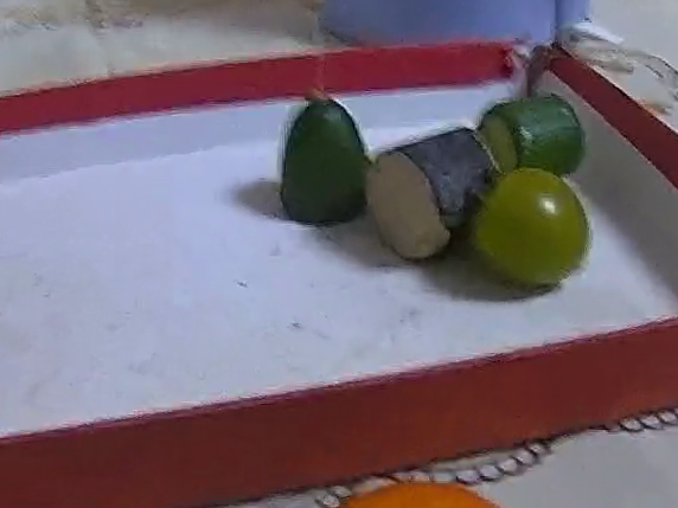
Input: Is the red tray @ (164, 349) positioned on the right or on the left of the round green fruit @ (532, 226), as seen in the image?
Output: left
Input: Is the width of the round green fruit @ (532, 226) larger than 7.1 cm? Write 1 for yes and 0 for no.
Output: 0
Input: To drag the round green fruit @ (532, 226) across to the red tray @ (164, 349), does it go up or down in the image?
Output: down
